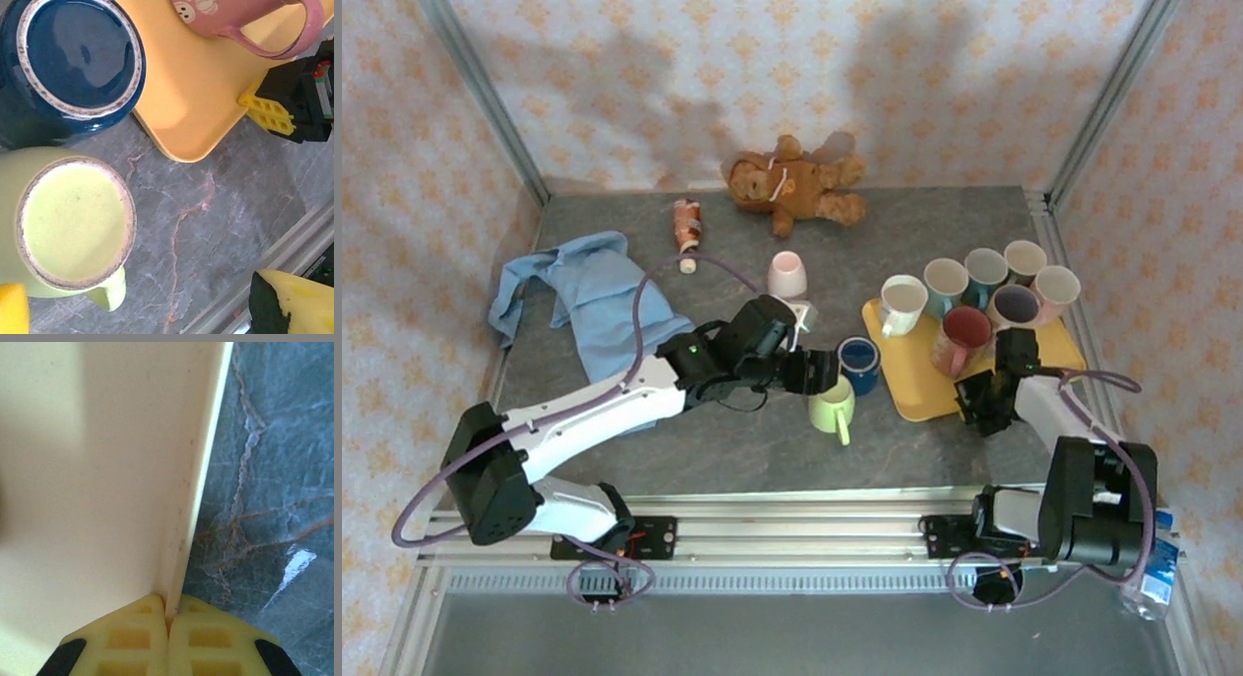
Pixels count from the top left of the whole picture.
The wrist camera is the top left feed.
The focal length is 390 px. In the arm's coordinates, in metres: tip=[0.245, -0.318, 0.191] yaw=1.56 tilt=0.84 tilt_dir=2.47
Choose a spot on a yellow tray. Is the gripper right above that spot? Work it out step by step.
Yellow tray: pixel (187, 98)
Going straight down, the gripper lands at: (34, 262)
Gap right in the image ≈ 0.166 m
Gap up in the image ≈ 0.121 m
Image right, in the arm's axes = (cos(yaw), sin(yaw)) = (cos(1.56), sin(1.56)) = (0.011, 1.000)
Image up, in the arm's axes = (-sin(yaw), cos(yaw)) = (-1.000, 0.011)
Move = gap right × image right + gap up × image up = 0.166 × (0.011, 1.000) + 0.121 × (-1.000, 0.011) = (-0.119, 0.167) m
Goal = tip + move = (0.245, -0.318) + (-0.119, 0.167) = (0.126, -0.151) m
Distance to move = √((-0.119)² + 0.167²) = 0.205 m
Lined up (within 0.02 m)? 0.205 ≥ 0.02, so no
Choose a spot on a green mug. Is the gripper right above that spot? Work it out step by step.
Green mug: pixel (69, 221)
Going straight down, the gripper lands at: (34, 262)
Gap right in the image ≈ 0.015 m
Gap up in the image ≈ 0.016 m
Image right, in the arm's axes = (cos(yaw), sin(yaw)) = (cos(1.56), sin(1.56)) = (0.011, 1.000)
Image up, in the arm's axes = (-sin(yaw), cos(yaw)) = (-1.000, 0.011)
Move = gap right × image right + gap up × image up = 0.015 × (0.011, 1.000) + 0.016 × (-1.000, 0.011) = (-0.016, 0.015) m
Goal = tip + move = (0.245, -0.318) + (-0.016, 0.015) = (0.229, -0.303) m
Distance to move = √((-0.016)² + 0.015²) = 0.022 m
Lined up (within 0.02 m)? 0.022 ≥ 0.02, so no
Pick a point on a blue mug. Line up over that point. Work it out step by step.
Blue mug: pixel (74, 58)
Going straight down, the gripper lands at: (34, 262)
Gap right in the image ≈ 0.023 m
Gap up in the image ≈ 0.098 m
Image right, in the arm's axes = (cos(yaw), sin(yaw)) = (cos(1.56), sin(1.56)) = (0.011, 1.000)
Image up, in the arm's axes = (-sin(yaw), cos(yaw)) = (-1.000, 0.011)
Move = gap right × image right + gap up × image up = 0.023 × (0.011, 1.000) + 0.098 × (-1.000, 0.011) = (-0.098, 0.024) m
Goal = tip + move = (0.245, -0.318) + (-0.098, 0.024) = (0.147, -0.294) m
Distance to move = √((-0.098)² + 0.024²) = 0.101 m
Lined up before moving (within 0.02 m)? 0.101 ≥ 0.02, so no
